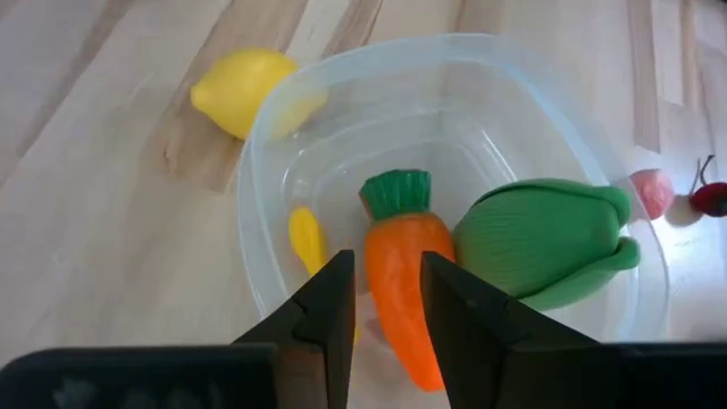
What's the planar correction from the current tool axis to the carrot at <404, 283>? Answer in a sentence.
The sideways and vertical offset from the gripper's axis to the carrot at <404, 283> is 0.01 meters right and 0.03 meters down.

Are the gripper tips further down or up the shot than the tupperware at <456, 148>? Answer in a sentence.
The gripper tips are further down in the shot.

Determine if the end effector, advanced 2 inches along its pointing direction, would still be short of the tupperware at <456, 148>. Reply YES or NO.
YES

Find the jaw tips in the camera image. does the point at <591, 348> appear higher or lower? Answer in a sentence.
In the camera image, the point at <591, 348> appears lower than the jaw tips.

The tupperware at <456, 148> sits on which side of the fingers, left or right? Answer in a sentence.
The side of the gripper that the tupperware at <456, 148> is on is the right.

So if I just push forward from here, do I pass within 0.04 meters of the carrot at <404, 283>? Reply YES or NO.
YES

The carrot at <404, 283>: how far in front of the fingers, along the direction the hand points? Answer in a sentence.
Measured along the approach axis, the fingertips are short of the carrot at <404, 283> by 0.03 meters.

